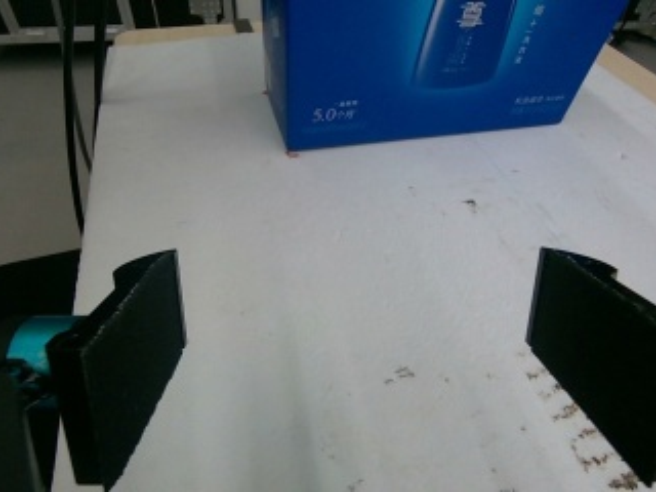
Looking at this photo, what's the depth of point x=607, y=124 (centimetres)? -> 40.3 cm
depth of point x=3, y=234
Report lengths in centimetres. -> 113.9 cm
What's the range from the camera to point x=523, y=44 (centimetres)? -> 32.5 cm
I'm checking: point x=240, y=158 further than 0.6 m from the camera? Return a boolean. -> false
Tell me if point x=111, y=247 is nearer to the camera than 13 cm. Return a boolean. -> false
